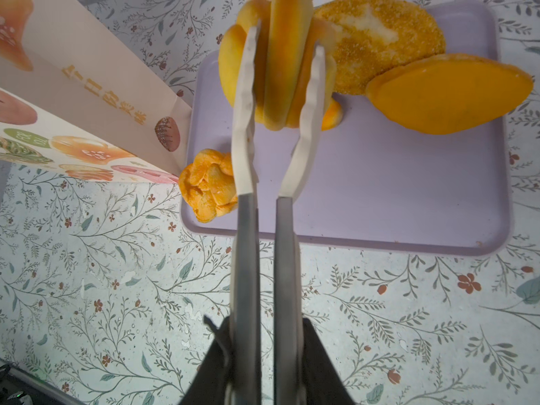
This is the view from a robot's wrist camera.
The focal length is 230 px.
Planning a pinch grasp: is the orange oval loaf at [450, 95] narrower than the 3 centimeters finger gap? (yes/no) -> no
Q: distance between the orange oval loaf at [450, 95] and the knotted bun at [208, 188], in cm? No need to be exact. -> about 27 centimeters
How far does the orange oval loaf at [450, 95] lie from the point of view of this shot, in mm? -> about 215 millimeters
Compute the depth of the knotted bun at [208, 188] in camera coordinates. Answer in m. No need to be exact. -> about 0.29 meters
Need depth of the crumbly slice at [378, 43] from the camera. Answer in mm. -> about 237 millimeters
